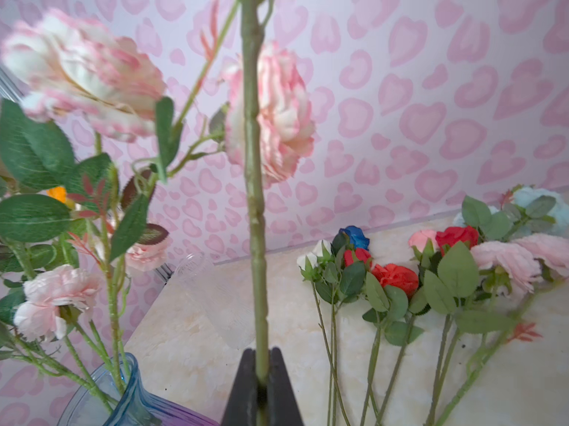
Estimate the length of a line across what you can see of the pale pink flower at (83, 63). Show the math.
Real size: about 4.3 cm
Opposite edges: (72, 110), (94, 20)
Apparent size = sqrt((94 - 72)^2 + (110 - 20)^2) = 93 px
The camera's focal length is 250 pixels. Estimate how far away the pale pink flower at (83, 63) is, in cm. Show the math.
Distance from the camera = focal length * real size / apparent size = 250 * 4.3 / 93 = 11.6 cm
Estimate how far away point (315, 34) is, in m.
0.438
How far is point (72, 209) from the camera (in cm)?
16.8
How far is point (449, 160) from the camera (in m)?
0.481
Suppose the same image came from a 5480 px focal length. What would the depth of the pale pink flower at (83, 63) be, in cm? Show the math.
Distance from the camera = focal length * real size / apparent size = 5480 * 4.3 / 93 = 253.4 cm
